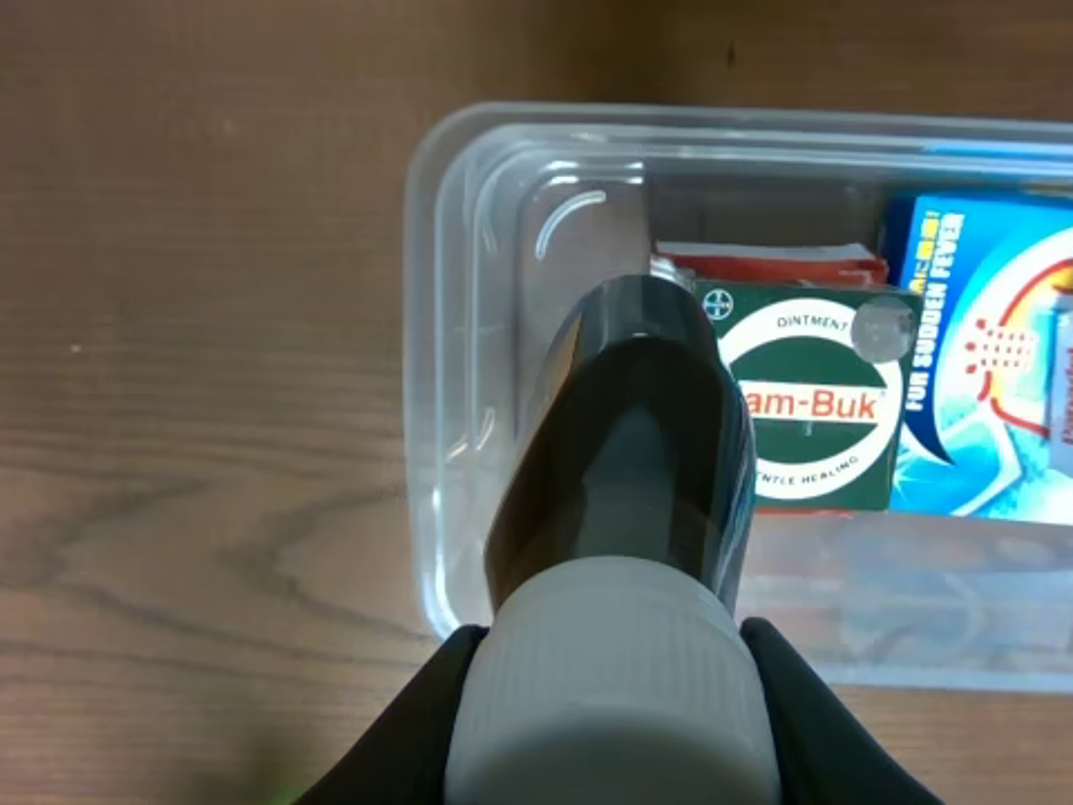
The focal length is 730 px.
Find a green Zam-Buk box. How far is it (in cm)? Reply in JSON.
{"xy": [814, 343], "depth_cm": 19.0}
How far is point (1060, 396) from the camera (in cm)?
21.9
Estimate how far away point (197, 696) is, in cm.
30.1
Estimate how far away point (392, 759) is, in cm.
6.1
